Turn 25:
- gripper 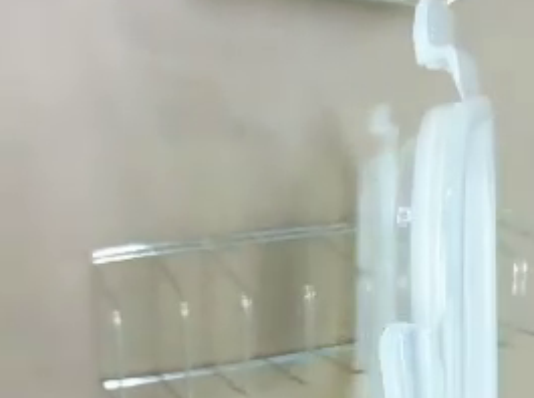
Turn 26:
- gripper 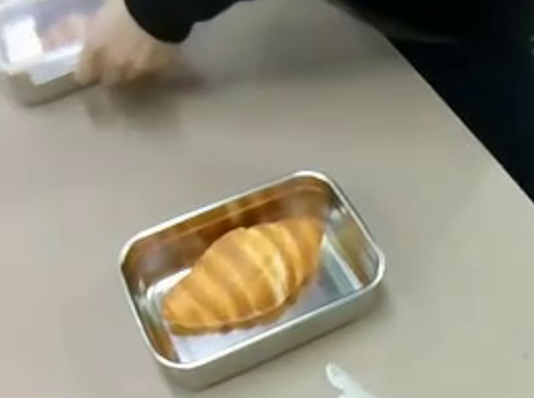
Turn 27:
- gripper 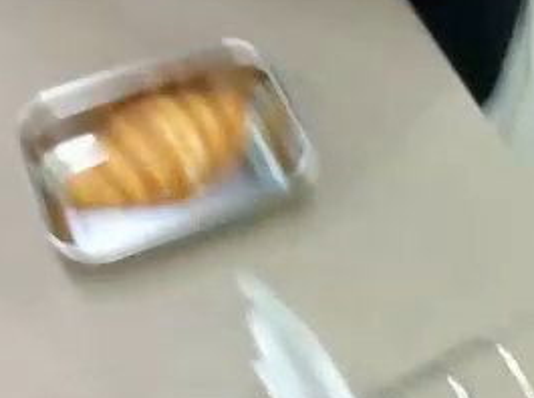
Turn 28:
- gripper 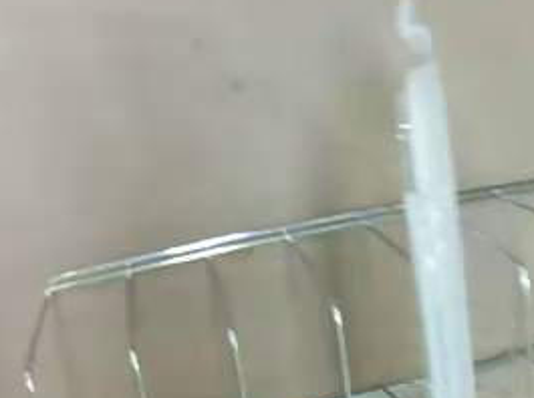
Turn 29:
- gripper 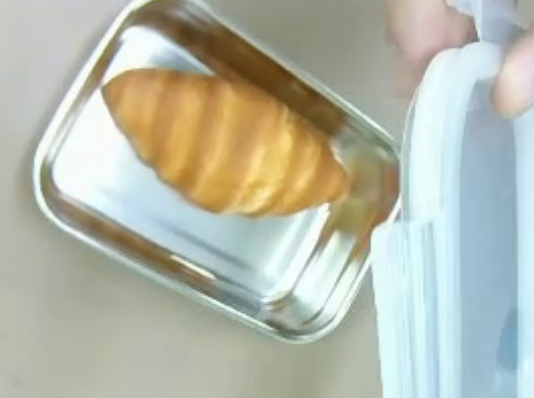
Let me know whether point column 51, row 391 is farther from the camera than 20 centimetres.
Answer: yes
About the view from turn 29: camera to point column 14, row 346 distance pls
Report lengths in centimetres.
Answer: 38.4 centimetres
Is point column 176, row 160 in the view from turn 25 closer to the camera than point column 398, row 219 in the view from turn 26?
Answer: yes
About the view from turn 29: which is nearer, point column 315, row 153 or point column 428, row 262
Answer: point column 428, row 262
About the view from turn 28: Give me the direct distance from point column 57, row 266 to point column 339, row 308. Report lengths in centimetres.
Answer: 13.6 centimetres
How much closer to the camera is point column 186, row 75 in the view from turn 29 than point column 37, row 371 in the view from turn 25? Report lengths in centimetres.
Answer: 8.0 centimetres
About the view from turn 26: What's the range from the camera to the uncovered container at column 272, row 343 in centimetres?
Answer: 52.6 centimetres
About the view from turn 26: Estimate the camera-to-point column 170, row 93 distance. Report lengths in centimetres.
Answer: 74.7 centimetres
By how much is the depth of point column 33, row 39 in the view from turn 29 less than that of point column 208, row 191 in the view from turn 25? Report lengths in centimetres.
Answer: 11.2 centimetres
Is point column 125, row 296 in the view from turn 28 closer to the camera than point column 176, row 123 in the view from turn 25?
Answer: yes
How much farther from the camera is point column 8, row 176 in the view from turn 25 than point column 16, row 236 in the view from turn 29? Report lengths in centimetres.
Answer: 6.4 centimetres
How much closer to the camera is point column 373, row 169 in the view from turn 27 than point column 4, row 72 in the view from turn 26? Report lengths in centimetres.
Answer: 17.3 centimetres
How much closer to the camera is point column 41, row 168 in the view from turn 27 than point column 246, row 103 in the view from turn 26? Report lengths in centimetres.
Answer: 21.2 centimetres
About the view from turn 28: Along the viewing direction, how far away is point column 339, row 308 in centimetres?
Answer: 34.9 centimetres
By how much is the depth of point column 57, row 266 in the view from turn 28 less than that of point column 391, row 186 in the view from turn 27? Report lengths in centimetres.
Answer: 22.1 centimetres
